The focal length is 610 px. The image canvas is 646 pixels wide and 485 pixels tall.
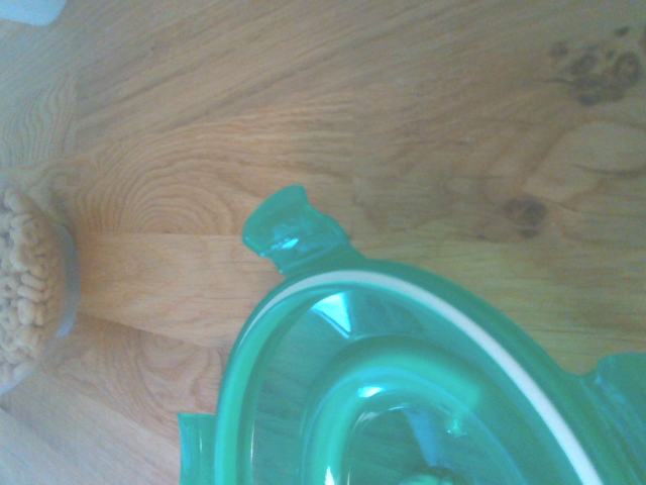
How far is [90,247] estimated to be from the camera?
0.370 meters

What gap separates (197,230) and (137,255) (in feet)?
0.204

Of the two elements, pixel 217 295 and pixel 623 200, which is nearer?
pixel 623 200

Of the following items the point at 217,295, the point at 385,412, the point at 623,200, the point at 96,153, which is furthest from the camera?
the point at 96,153

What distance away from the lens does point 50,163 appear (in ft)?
1.380

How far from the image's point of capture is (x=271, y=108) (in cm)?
23.4

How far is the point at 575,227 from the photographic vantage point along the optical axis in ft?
0.484

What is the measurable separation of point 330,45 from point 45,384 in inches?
13.49

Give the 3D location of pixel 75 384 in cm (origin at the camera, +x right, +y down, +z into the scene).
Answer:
(-15.8, 9.3, 39.1)

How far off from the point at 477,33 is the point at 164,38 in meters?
0.178

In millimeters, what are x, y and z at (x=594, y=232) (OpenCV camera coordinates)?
(63, -1, 145)

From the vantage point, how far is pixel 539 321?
15.5cm

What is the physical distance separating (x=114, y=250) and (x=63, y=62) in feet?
0.466

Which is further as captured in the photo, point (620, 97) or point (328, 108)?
point (328, 108)

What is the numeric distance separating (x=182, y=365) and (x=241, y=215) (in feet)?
0.280

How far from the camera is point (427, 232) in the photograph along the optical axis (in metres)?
0.180

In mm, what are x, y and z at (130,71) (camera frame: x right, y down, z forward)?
(-103, -87, 325)

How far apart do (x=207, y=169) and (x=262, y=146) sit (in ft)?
0.138

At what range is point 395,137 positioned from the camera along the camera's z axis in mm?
189

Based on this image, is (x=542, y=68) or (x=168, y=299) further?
(x=168, y=299)

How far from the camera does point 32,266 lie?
34.2 cm

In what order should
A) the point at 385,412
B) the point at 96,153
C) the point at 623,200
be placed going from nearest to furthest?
1. the point at 623,200
2. the point at 385,412
3. the point at 96,153

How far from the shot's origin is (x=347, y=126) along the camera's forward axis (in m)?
0.204
